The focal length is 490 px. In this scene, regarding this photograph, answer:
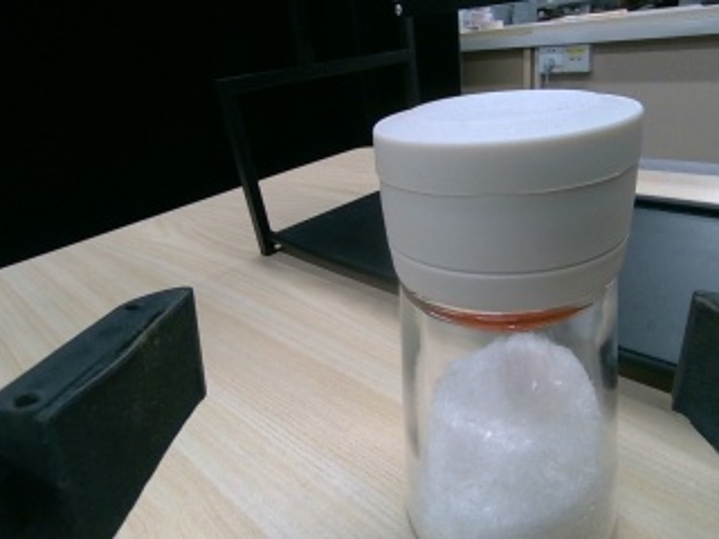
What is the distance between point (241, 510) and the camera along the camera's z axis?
0.595 feet

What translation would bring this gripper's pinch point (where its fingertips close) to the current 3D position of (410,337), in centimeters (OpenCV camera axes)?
(-0.4, 1.0, 0.6)

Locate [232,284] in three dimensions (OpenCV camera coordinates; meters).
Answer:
(-0.091, 0.011, 0.361)

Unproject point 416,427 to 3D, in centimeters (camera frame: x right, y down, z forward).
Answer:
(1.5, 4.2, 12.7)

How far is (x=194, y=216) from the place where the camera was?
20.60 inches

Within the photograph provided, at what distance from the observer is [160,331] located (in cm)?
7.9

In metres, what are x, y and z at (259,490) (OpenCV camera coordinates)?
(-0.038, 0.084, 0.188)

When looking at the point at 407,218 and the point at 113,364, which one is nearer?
the point at 113,364

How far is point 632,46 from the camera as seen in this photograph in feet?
4.41

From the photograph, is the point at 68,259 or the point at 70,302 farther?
the point at 68,259

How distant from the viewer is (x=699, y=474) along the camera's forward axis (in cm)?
16.1

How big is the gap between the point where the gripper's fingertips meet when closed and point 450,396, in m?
0.02

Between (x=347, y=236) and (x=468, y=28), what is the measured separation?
5.517 feet

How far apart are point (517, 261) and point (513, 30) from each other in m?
1.72

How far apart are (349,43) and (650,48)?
2.809 feet

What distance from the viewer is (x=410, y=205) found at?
9.6 cm

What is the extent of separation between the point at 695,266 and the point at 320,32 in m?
1.44

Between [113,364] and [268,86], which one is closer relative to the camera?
[113,364]

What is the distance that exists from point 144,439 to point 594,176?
8.6 centimetres

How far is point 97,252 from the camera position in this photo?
466 mm

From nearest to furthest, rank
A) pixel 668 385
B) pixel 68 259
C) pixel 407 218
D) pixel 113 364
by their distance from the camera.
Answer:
1. pixel 113 364
2. pixel 407 218
3. pixel 668 385
4. pixel 68 259

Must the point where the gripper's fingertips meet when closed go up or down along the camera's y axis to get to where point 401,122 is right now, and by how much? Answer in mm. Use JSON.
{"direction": "up", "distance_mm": 38}

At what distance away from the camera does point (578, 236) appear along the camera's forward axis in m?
0.09

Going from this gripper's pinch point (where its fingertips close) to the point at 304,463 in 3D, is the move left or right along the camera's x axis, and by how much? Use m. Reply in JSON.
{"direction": "left", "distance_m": 0.038}

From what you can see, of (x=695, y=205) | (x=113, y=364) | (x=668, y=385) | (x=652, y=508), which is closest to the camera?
(x=113, y=364)

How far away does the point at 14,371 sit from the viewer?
0.972ft

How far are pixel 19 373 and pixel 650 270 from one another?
373 millimetres
